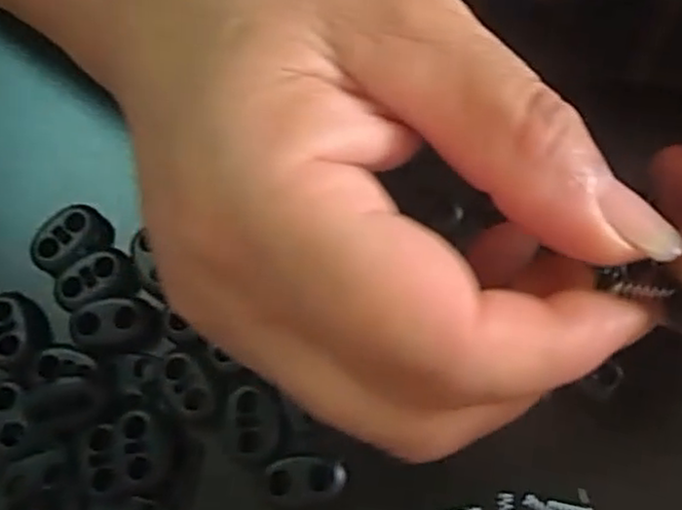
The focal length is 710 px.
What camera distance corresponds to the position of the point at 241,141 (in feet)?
0.340

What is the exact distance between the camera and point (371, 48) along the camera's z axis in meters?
0.116

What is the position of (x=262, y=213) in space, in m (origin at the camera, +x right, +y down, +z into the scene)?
(-0.010, -0.006, 0.102)

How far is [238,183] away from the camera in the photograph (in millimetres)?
103

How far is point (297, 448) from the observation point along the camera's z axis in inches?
7.62

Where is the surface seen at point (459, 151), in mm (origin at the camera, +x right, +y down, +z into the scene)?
(21, -17, 117)

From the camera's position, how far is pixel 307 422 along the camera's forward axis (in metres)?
0.197

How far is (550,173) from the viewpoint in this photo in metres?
0.113

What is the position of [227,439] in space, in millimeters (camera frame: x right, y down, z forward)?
(-28, 49, 194)

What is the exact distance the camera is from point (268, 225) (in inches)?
4.01

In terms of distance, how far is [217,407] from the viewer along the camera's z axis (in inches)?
7.79

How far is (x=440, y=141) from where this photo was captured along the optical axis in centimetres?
11.8
